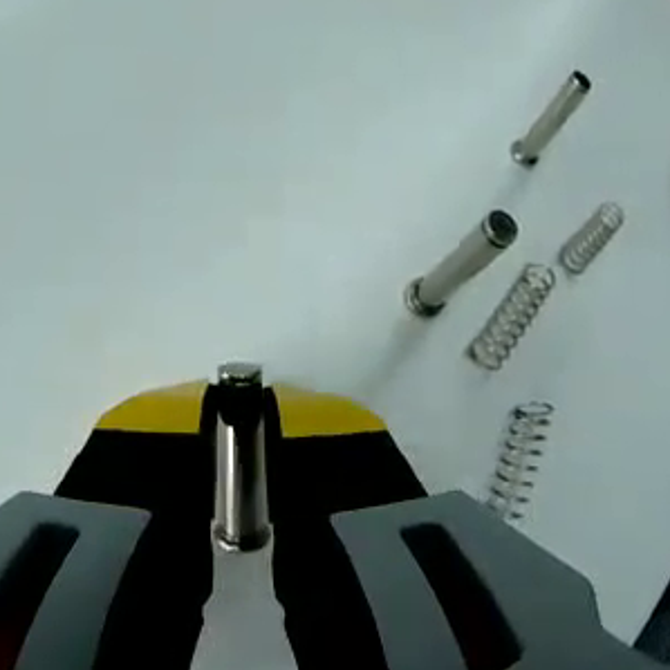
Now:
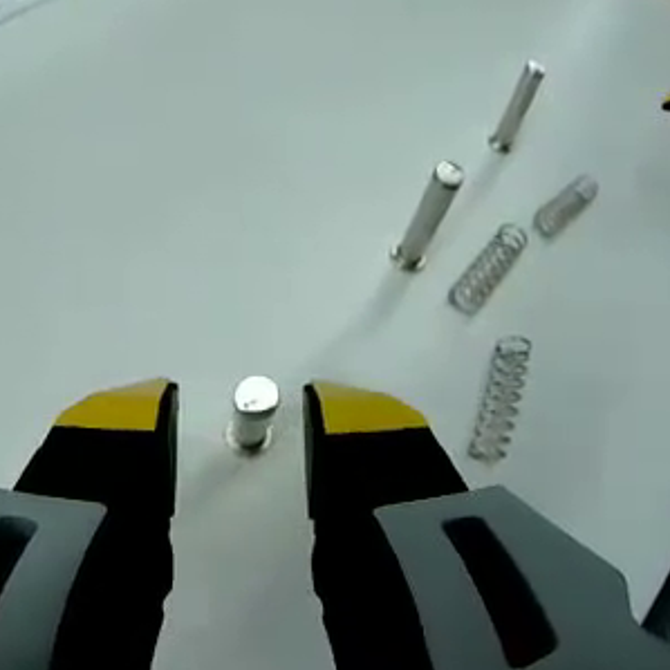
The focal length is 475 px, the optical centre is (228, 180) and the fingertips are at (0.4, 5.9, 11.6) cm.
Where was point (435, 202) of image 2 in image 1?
[476, 255]
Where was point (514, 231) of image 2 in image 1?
[542, 272]
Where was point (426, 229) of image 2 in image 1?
[457, 277]
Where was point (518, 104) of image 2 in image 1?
[553, 116]
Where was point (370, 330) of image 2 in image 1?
[386, 379]
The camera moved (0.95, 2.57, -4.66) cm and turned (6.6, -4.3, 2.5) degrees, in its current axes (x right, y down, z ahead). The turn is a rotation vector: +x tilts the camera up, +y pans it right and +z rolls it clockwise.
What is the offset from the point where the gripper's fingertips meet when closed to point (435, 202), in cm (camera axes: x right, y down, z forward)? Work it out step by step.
Match in image 1: (476, 255)
Lens distortion: too large to triangulate
Estimated depth ~ 16.6 cm
Right of the camera ~ 7.8 cm
Down from the camera ~ 0.8 cm
From the fingertips = (right, down, depth) - fingertips = (7.8, 0.8, 16.6) - (0.4, 5.9, 11.6) = (7.4, -5.1, 5.0) cm
Is that point where the fingertips would close? no
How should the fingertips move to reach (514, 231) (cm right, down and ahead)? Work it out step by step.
Match in image 1: (542, 272)
Lens distortion: too large to triangulate
Estimated depth ~ 20.2 cm
Right of the camera ~ 14.0 cm
Down from the camera ~ 2.5 cm
From the fingertips = (right, down, depth) - fingertips = (14.0, 2.5, 20.2) - (0.4, 5.9, 11.6) = (13.6, -3.4, 8.6) cm
Is that point where the fingertips would close? no
